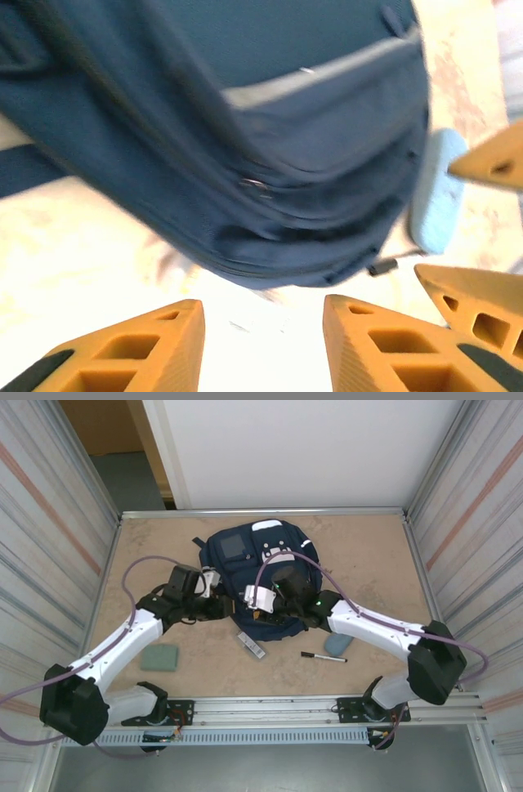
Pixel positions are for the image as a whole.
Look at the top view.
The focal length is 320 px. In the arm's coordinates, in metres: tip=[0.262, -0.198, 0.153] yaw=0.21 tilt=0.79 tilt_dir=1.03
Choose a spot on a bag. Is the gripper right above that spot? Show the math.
Bag: pixel (245, 122)
Spot straight below the gripper: (140, 262)
Error right in the picture ≈ 0.018 m
Error up in the picture ≈ 0.071 m
Picture right, in the arm's axes = (cos(yaw), sin(yaw)) = (cos(0.21), sin(0.21)) = (0.978, 0.208)
Picture up, in the arm's axes = (-sin(yaw), cos(yaw)) = (-0.208, 0.978)
Move = error right × picture right + error up × picture up = 0.018 × (0.978, 0.208) + 0.071 × (-0.208, 0.978) = (0.003, 0.073) m
Goal = tip + move = (0.262, -0.198) + (0.003, 0.073) = (0.265, -0.125) m
Length of the move = √(0.003² + 0.073²) = 0.073 m
Lined up (within 0.02 m)? 0.073 ≥ 0.02, so no
